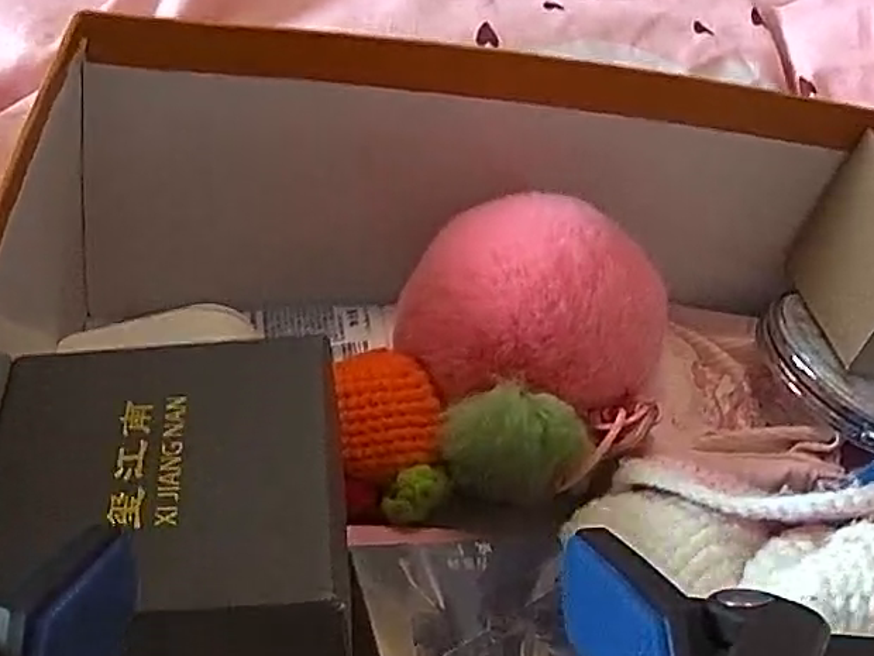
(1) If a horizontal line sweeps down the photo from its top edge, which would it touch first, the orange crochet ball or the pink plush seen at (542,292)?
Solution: the pink plush
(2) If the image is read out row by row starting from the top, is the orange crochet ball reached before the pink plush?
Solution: no
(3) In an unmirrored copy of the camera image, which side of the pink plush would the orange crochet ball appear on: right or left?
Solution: left
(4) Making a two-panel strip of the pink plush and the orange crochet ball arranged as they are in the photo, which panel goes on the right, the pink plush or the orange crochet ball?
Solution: the pink plush
